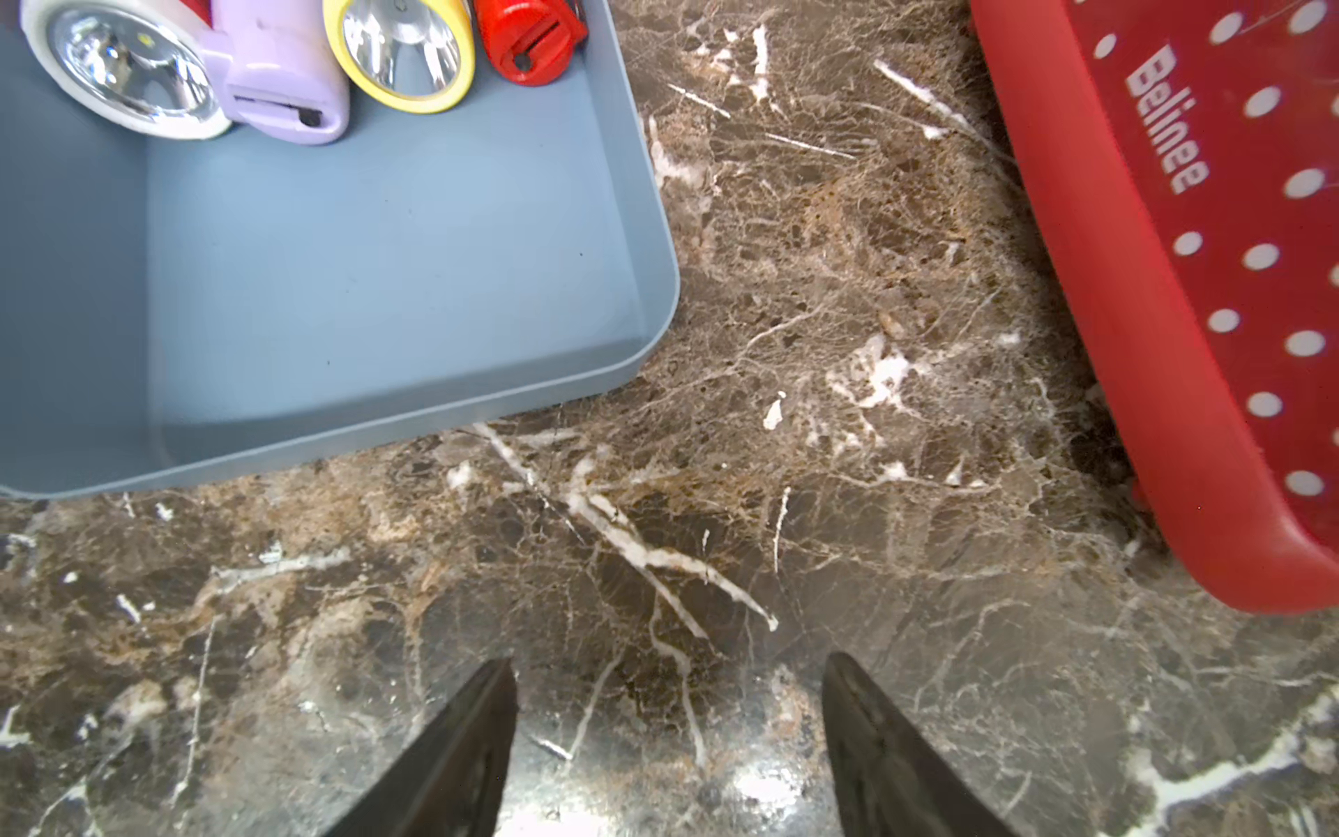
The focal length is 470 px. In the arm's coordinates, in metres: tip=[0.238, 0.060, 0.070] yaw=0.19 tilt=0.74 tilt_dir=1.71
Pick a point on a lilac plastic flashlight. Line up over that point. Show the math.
Lilac plastic flashlight: pixel (281, 82)
Where the gripper would land: (660, 634)
Offset right in the picture ≈ -0.126 m
Offset up in the picture ≈ 0.158 m
Picture right, in the arm's axes = (cos(yaw), sin(yaw)) = (cos(0.19), sin(0.19)) = (0.982, 0.189)
Picture up, in the arm's axes = (-sin(yaw), cos(yaw)) = (-0.189, 0.982)
Move = offset right × picture right + offset up × picture up = -0.126 × (0.982, 0.189) + 0.158 × (-0.189, 0.982) = (-0.154, 0.131) m
Goal = tip + move = (0.238, 0.060) + (-0.154, 0.131) = (0.084, 0.191) m
Distance to move = √((-0.154)² + 0.131²) = 0.202 m
Lined up to begin with (within 0.02 m)? 0.202 ≥ 0.02, so no
